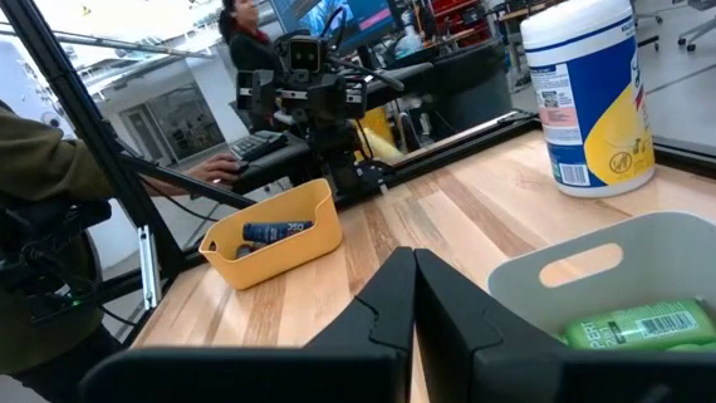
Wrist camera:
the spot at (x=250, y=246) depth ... 66.7cm
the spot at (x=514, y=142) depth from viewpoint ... 74.3cm
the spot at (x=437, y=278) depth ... 8.6cm
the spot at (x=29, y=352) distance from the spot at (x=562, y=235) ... 95.0cm
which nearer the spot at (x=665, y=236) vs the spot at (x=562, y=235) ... the spot at (x=665, y=236)
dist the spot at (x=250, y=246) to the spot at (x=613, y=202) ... 51.5cm
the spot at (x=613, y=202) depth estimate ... 44.2cm
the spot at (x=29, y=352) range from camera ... 80.0cm
